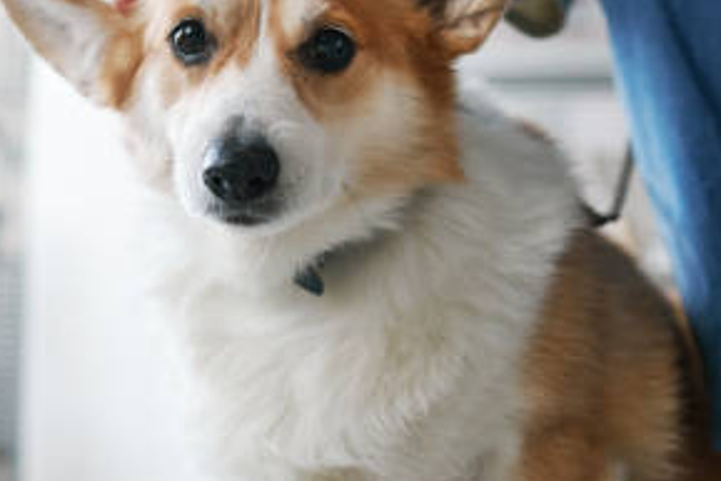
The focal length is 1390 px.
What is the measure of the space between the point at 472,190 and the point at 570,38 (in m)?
1.75

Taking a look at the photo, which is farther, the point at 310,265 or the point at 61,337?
the point at 61,337

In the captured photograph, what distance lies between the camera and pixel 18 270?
12.0 feet

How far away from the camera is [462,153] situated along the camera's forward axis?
122 cm

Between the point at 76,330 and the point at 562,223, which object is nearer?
the point at 562,223

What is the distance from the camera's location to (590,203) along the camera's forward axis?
138 cm

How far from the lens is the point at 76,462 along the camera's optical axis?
2.88 m

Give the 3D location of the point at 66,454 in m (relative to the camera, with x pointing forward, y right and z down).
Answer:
(2.89, -0.61, 0.44)

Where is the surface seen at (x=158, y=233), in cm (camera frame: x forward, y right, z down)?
(126, -18, -1)

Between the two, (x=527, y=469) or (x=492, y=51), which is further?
(x=492, y=51)

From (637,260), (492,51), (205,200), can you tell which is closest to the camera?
(205,200)

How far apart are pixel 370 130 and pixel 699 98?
0.30m

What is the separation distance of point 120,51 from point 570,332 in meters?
0.48

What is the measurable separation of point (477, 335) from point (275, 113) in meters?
0.24

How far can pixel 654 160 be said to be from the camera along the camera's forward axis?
128 cm

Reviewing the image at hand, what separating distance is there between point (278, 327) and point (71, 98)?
1.87m

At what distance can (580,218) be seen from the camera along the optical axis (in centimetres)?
126

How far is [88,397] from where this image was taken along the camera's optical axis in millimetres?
2891

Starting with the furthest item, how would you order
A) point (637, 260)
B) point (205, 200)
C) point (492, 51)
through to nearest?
point (492, 51) > point (637, 260) > point (205, 200)

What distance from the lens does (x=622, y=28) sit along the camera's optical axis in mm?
1277

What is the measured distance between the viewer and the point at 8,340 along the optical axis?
3.64m

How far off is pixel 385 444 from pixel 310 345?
0.35 feet

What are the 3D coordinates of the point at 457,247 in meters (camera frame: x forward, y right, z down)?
(1.16, 0.08, 0.01)
